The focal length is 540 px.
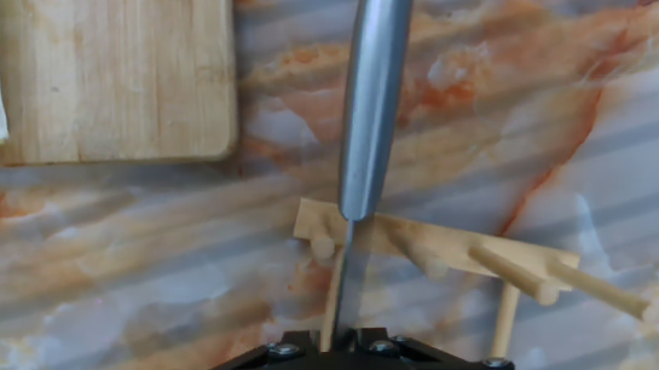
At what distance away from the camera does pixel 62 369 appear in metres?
0.30

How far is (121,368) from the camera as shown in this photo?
0.997 feet

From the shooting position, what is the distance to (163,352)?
30.5 cm

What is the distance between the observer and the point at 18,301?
0.30 meters

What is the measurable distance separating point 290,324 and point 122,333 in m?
0.09

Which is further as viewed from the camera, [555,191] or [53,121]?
[555,191]

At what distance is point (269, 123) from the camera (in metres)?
0.30

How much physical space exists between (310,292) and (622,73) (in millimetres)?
218

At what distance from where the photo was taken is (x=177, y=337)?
30.5cm

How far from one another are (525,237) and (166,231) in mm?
203

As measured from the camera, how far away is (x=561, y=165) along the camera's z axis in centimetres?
31.3

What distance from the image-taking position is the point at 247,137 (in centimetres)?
30.4

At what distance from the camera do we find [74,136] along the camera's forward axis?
283mm

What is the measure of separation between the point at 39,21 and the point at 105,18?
3.3 centimetres

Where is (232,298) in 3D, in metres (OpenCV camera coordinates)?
(-0.054, 0.063, 0.306)

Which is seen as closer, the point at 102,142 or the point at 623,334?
the point at 102,142

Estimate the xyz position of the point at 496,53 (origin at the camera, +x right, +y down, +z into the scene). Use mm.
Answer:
(94, -74, 309)

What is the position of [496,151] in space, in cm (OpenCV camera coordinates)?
(9.5, -1.9, 31.1)

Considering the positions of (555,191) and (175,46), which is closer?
(175,46)

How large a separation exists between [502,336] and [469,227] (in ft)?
0.21

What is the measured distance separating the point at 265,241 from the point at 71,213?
10.6cm
